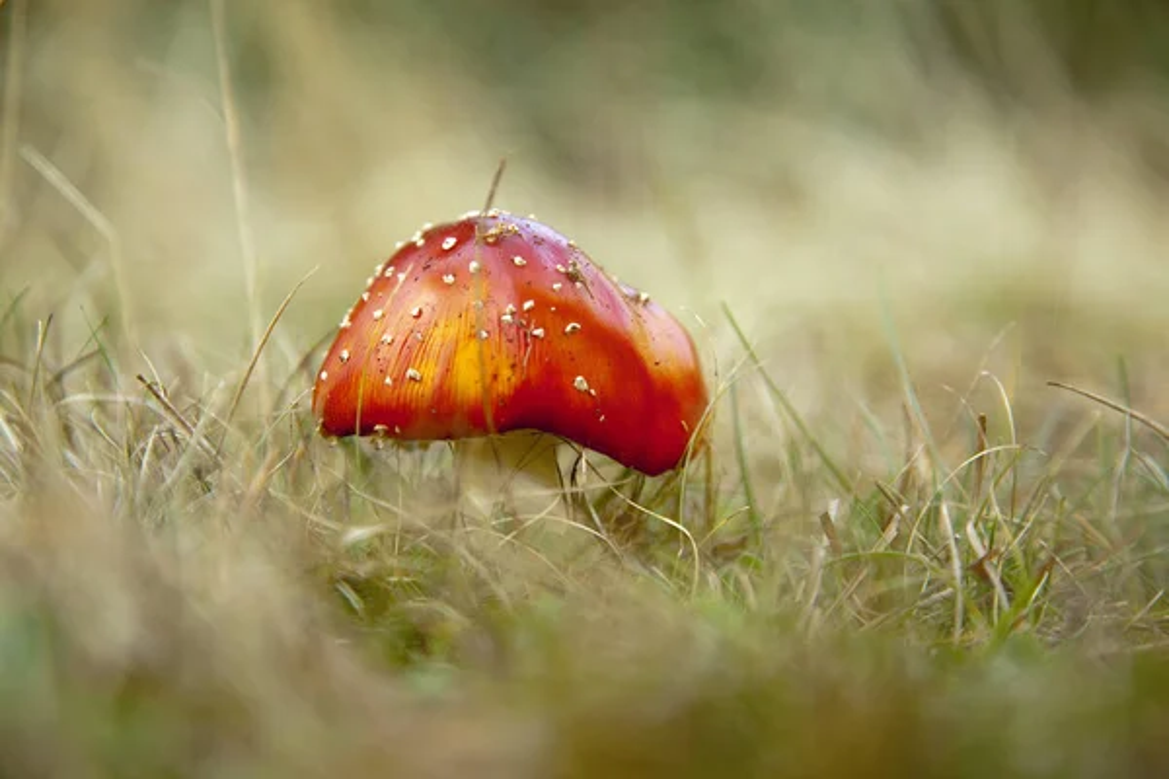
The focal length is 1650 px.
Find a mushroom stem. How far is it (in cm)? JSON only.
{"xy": [507, 474], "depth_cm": 36.8}
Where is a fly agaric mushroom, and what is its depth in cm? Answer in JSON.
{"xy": [509, 347], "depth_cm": 32.8}
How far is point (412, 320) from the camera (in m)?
0.334
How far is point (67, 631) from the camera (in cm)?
25.5
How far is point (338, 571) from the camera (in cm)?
30.7
